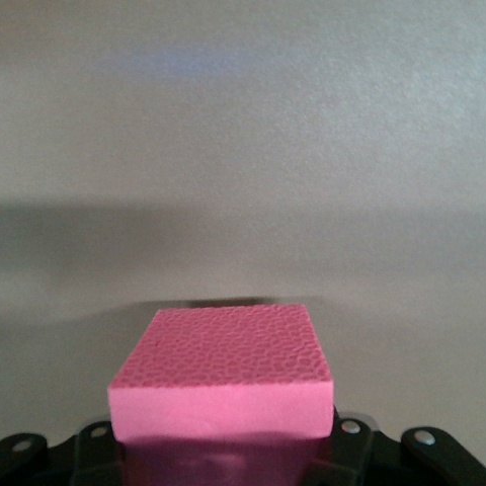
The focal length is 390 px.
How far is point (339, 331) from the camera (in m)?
0.191
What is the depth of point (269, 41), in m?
0.162
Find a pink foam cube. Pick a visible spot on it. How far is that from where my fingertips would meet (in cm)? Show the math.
Where the fingertips would meet: at (233, 387), depth: about 16.4 cm
Pink foam cube: at (215, 374), depth: about 10.7 cm
Forward = object depth - fingertip depth = 10.7 - 16.4 = -5.7 cm
Right of the fingertips: about -0.1 cm
Down from the fingertips: about -2.4 cm
Total distance = sqrt(forward^2 + right^2 + down^2) = sqrt((-5.7)^2 + (-0.1)^2 + (-2.4)^2) = 6.2 cm
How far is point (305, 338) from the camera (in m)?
0.129
